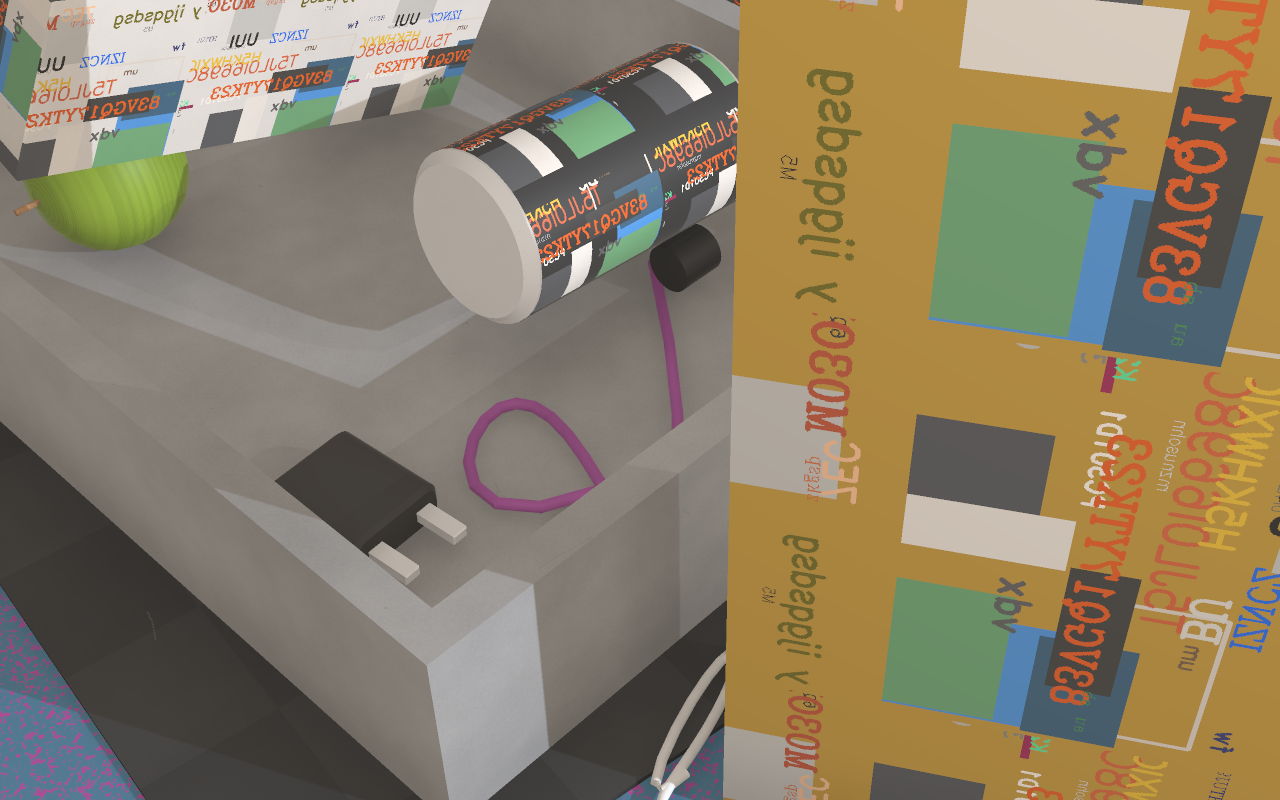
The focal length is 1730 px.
> dist the can seen at <580, 182> to the charger seen at <369, 501>, in m?
0.130 m
> dist the spot at <410, 232> to the spot at <212, 499>, in m?
0.222 m
> dist the spot at <384, 550> to the spot at <435, 519>, in m?
0.020 m
> dist the spot at <19, 699> to the spot at <1137, 608>, in m?
0.340 m
> Checking: how far is the charger seen at <369, 501> from my camera right now, in m?
0.568 m
> Where along the depth axis is the spot at <19, 699>, counting from the camera, in m?
0.538 m
